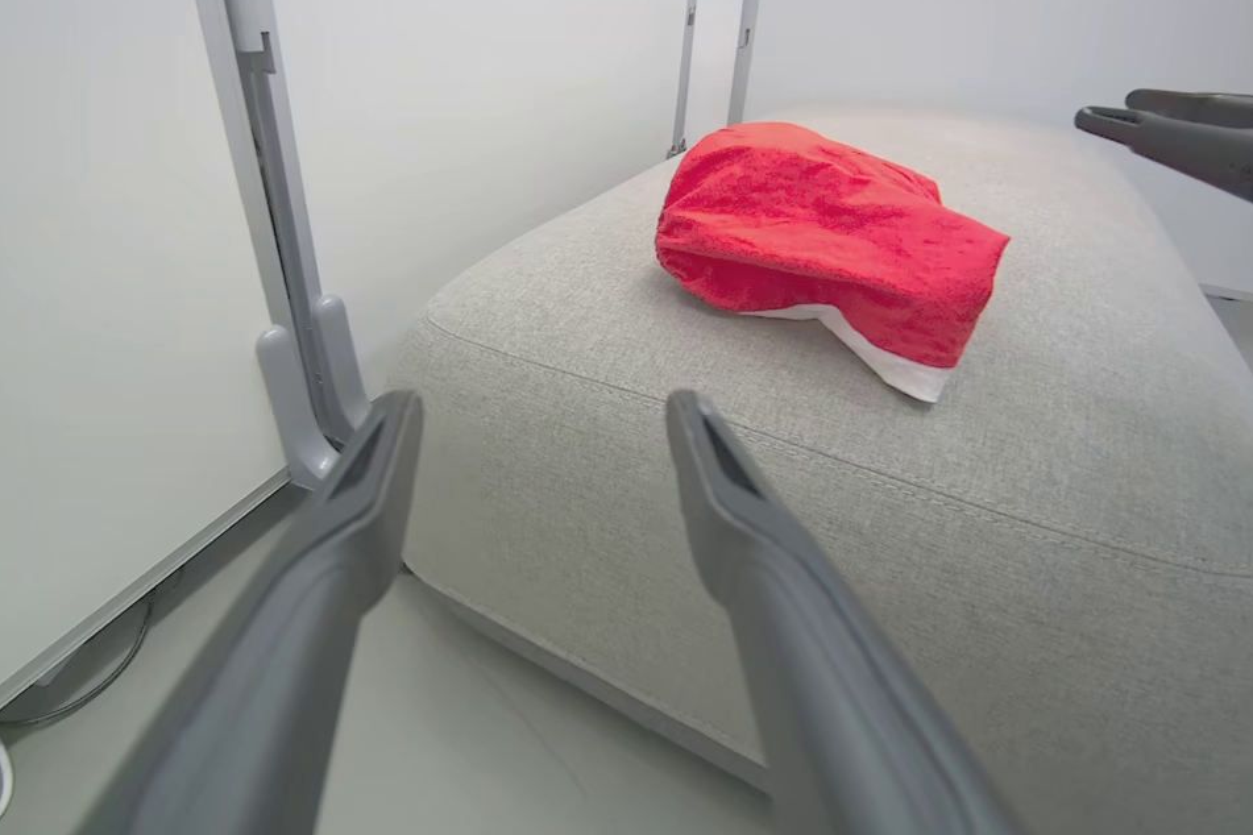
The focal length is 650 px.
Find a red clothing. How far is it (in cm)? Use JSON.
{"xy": [814, 239], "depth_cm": 34.2}
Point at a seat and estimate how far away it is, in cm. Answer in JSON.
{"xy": [907, 502], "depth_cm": 29.9}
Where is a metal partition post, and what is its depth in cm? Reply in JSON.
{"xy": [290, 239], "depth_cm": 63.6}
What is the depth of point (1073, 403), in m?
0.312
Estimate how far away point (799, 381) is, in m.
0.344
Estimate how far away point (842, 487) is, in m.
0.311
